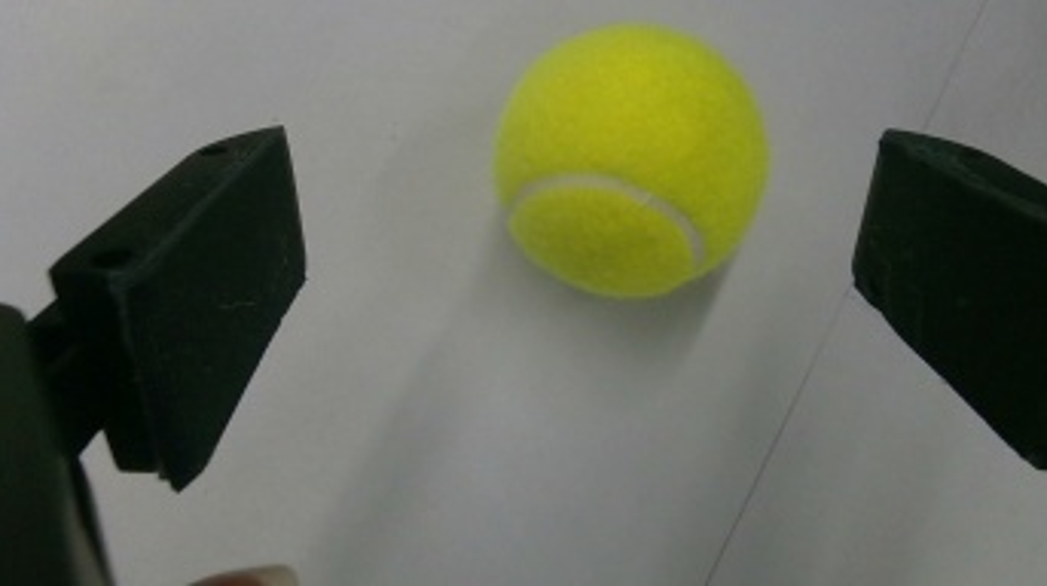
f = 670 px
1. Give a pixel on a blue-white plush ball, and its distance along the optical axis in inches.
no blue-white plush ball in view
2. Point to a tennis ball.
(633, 160)
